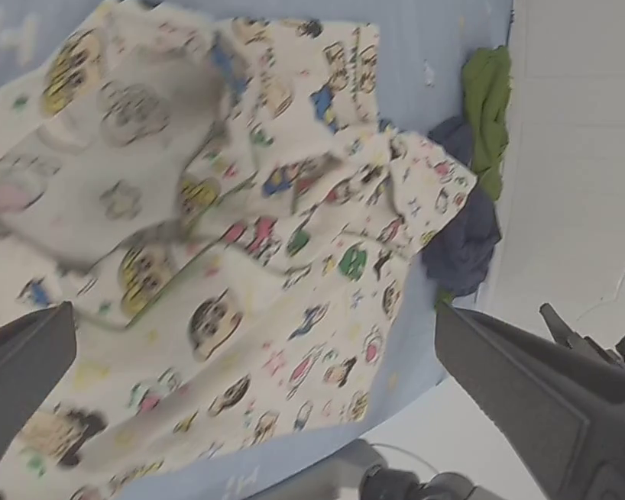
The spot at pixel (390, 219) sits 50.2 cm from the camera.
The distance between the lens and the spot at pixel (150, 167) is 24.1 cm.
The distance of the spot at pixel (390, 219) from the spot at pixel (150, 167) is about 33.0 cm.
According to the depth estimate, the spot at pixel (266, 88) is 26.5 cm from the camera.
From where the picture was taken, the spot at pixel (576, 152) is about 88.2 cm away.
